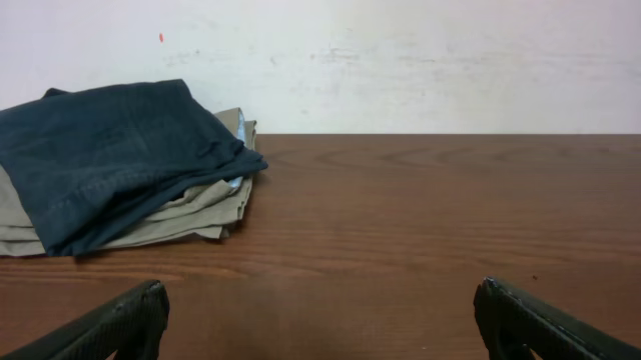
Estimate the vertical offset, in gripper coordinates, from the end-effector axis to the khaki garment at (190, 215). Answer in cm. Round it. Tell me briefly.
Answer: You'd move 12 centimetres down.
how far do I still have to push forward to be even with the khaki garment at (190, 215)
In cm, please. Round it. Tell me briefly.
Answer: Something like 23 centimetres.
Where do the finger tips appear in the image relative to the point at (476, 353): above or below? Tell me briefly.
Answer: The finger tips appear above the point at (476, 353) in the image.
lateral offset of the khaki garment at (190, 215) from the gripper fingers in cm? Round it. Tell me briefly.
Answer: About 14 centimetres to the left.
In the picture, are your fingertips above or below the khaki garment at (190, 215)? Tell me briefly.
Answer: The fingertips appear below the khaki garment at (190, 215) in the picture.
